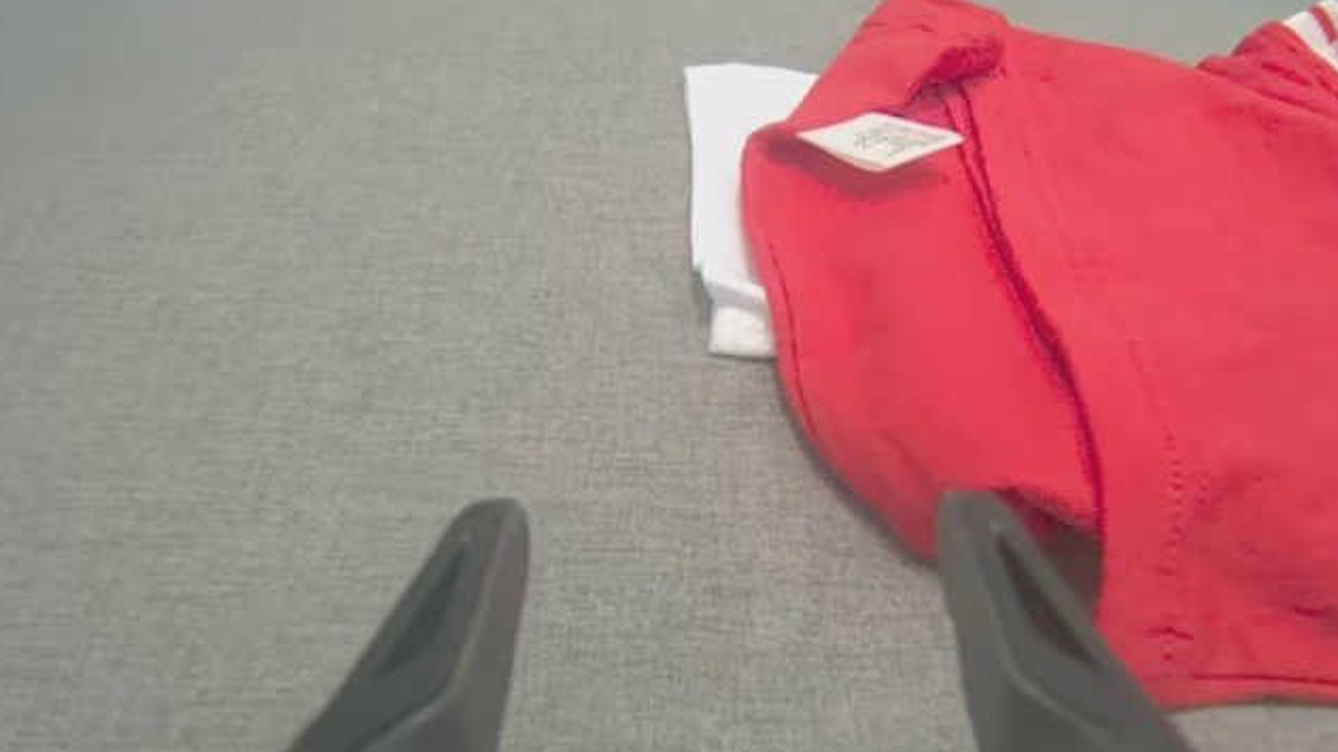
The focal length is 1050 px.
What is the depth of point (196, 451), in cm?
19.8
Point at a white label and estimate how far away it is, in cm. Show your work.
Position in the image: (880, 143)
Endpoints: (808, 142), (958, 142)
Apparent size = 958 − 808 = 150 px
Real size ≈ 3.6 cm
Depth = focal length × real size ÷ apparent size = 1050 × 3.6 ÷ 150 = 25.2 cm
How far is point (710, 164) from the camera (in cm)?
26.9
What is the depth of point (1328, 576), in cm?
17.4
